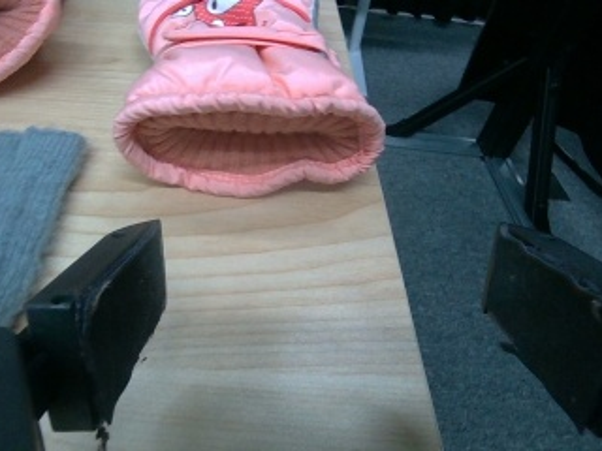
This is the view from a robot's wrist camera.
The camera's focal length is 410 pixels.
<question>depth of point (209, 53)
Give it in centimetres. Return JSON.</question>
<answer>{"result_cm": 14.8}</answer>
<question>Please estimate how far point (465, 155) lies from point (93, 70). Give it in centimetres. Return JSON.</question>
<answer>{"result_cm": 123.3}</answer>
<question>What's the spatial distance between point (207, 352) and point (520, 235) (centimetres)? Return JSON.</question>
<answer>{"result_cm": 9.0}</answer>
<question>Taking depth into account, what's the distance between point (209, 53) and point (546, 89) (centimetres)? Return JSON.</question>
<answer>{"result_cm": 116.1}</answer>
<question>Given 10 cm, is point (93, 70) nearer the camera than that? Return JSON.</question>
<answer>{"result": false}</answer>
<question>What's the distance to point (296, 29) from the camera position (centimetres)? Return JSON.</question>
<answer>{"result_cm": 18.1}</answer>
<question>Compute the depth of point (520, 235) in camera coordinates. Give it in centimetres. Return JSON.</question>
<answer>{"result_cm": 8.6}</answer>
